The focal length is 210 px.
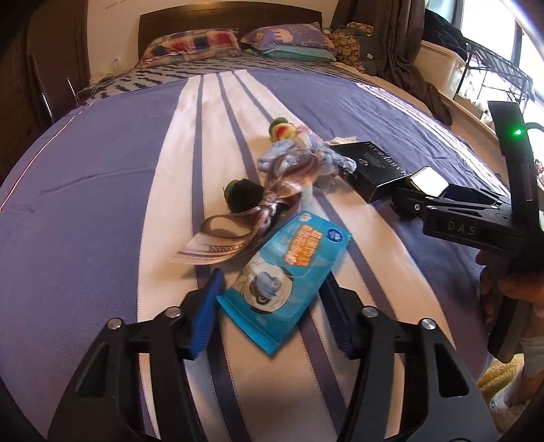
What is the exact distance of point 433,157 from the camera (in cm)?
31.1

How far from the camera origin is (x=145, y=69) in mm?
836

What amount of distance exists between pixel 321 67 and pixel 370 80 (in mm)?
308

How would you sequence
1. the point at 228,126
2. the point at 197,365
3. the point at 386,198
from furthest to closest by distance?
the point at 228,126
the point at 386,198
the point at 197,365

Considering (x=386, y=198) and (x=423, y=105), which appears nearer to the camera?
(x=386, y=198)

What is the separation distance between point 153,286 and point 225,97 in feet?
1.28

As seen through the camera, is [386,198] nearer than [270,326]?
No

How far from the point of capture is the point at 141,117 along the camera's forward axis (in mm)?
302

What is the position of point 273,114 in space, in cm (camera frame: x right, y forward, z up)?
(0.1, 30.7, 17.0)

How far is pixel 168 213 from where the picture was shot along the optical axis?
0.516ft

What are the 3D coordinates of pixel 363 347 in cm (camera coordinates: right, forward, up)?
(3.2, 6.0, -4.6)

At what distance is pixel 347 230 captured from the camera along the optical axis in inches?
6.22

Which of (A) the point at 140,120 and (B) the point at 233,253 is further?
(A) the point at 140,120

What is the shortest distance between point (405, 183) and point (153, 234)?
0.24m

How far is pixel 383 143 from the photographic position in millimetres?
280

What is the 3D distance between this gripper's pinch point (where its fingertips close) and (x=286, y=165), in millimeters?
76

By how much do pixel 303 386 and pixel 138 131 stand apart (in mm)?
368

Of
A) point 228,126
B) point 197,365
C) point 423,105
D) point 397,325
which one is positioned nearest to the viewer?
point 397,325

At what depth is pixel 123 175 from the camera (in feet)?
0.61

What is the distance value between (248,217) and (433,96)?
127.9 cm

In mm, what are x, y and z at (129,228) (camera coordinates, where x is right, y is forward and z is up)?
(-117, 143, -7)

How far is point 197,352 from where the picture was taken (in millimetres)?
65

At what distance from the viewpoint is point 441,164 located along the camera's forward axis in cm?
29.5

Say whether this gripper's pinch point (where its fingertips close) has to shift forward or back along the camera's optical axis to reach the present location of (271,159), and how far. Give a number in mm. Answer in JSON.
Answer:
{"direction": "forward", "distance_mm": 28}

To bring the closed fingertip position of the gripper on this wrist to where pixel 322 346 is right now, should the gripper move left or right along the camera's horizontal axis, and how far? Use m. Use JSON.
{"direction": "right", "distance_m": 0.028}

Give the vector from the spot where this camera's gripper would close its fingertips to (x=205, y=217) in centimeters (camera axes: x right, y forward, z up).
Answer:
(-5.2, 2.7, 3.7)

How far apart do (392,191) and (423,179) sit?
1.65 inches
